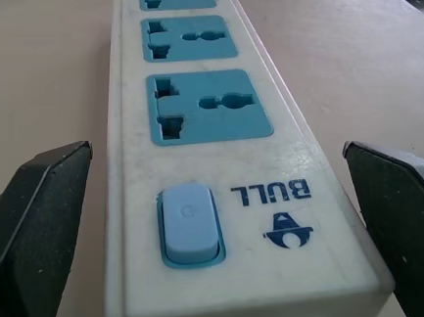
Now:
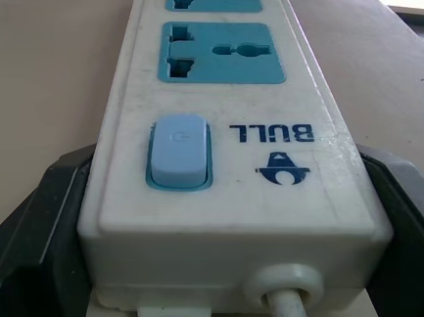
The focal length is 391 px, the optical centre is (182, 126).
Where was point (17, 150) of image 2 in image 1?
hidden
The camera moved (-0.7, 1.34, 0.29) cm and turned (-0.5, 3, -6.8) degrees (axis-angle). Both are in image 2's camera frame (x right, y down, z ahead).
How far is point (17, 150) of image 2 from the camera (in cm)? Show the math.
Same point in image 1: hidden, so can't triangulate
Estimated depth ≈ 12.1 cm
